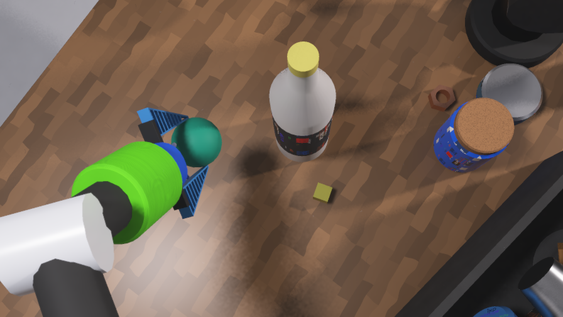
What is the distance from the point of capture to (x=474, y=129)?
2.331ft

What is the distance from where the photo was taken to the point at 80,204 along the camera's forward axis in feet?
1.296

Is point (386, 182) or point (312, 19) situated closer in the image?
point (386, 182)

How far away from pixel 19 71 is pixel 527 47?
1306 millimetres

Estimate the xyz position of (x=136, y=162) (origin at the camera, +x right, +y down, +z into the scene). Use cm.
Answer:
(-12.2, 0.3, 48.4)

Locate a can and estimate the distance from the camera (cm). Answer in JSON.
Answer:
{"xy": [513, 90], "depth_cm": 80.5}

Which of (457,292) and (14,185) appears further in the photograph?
(14,185)

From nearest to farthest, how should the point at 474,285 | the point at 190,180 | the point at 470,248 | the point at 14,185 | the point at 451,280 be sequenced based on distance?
the point at 190,180, the point at 451,280, the point at 470,248, the point at 474,285, the point at 14,185

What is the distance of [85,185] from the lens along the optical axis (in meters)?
0.477

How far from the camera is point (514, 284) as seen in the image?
780 millimetres

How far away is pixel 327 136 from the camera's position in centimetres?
76.0

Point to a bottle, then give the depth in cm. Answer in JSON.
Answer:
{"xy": [302, 104], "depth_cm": 61.4}

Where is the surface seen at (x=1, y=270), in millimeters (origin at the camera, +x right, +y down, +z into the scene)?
(-187, 75, 384)

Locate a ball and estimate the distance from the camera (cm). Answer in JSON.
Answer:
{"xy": [197, 141], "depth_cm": 62.1}

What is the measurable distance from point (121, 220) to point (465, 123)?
0.447 metres

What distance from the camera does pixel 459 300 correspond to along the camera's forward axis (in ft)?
2.551

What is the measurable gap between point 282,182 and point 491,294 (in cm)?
32.3

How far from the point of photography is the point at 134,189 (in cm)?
46.5

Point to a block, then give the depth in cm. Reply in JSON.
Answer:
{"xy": [322, 193], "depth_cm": 79.6}

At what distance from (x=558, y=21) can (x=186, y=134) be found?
0.477 m

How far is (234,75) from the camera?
2.820 ft
